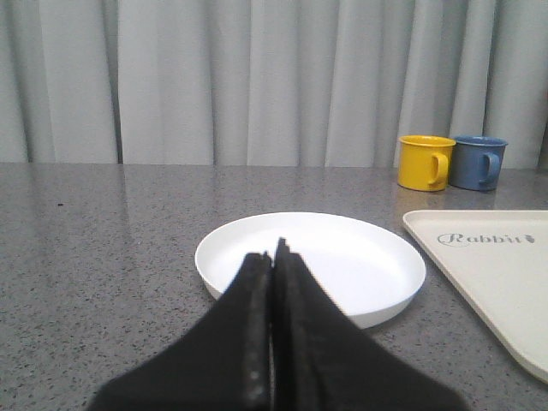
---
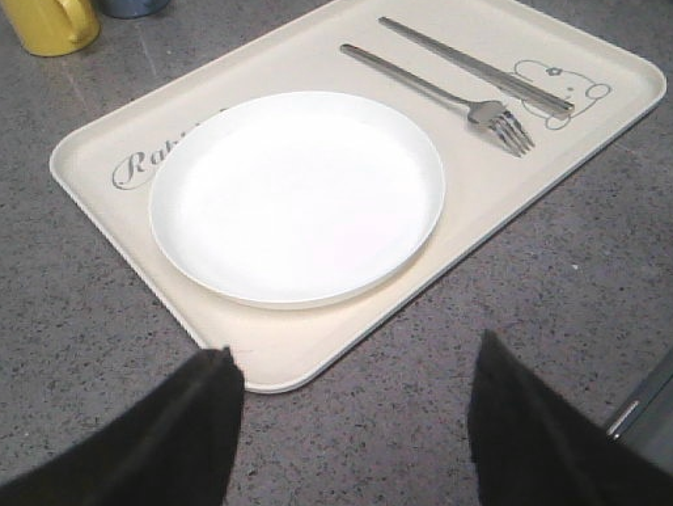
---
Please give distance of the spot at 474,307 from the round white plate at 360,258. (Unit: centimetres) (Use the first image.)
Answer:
11.2 centimeters
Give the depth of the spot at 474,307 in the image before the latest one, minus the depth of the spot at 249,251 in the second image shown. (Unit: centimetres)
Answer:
-9.4 centimeters
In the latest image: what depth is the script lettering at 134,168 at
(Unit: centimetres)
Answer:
45.1 centimeters
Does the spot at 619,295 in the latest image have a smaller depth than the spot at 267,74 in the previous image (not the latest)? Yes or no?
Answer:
yes
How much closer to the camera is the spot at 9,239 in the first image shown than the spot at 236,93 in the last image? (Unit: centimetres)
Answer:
7.7 centimeters
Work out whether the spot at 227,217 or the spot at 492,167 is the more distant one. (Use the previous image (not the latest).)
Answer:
the spot at 492,167
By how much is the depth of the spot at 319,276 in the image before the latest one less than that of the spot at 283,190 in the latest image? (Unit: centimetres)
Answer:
6.8 centimeters
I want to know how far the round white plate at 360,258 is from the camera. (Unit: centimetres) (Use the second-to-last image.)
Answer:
38.7 centimeters
